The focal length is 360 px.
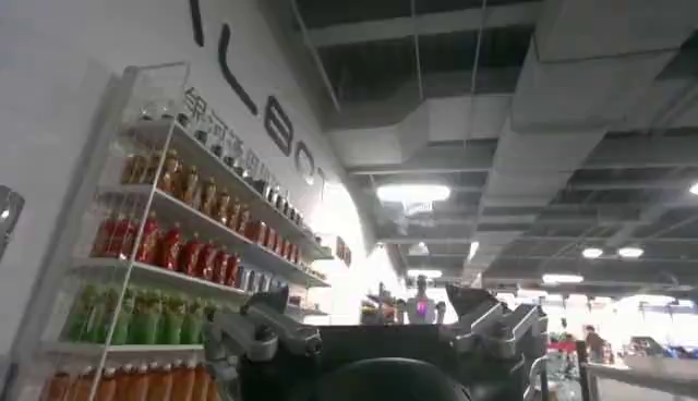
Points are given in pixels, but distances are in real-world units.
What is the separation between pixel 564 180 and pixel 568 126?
1.50 meters

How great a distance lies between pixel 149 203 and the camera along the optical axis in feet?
4.62

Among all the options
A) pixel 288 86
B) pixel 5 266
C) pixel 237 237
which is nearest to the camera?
pixel 5 266

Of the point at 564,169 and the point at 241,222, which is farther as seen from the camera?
the point at 564,169

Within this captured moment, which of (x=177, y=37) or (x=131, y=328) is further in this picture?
(x=177, y=37)

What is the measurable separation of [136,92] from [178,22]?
741 mm

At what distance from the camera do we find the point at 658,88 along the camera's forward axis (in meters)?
3.94

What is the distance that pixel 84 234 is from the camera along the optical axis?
1.39m

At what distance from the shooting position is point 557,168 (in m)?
4.89

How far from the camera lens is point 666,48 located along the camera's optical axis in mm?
2746

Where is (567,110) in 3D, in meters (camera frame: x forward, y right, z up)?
(3.689, 2.207, 0.999)

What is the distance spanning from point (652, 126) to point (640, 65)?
7.109 ft

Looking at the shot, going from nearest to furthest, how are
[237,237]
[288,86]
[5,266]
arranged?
1. [5,266]
2. [237,237]
3. [288,86]

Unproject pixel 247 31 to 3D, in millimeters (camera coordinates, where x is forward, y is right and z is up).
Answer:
(2970, -880, 1460)

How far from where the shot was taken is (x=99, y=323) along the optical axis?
4.299ft

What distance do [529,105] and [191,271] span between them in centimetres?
351.4

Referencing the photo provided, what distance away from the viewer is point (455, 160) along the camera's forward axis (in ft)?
19.14

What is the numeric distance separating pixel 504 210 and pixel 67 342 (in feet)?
21.70

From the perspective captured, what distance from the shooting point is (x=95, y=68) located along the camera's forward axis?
1.55m

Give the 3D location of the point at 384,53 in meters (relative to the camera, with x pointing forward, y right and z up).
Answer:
(4.636, 0.400, 1.977)

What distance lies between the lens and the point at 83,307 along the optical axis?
53.03 inches

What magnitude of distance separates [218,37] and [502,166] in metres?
4.02

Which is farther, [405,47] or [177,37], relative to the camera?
[405,47]
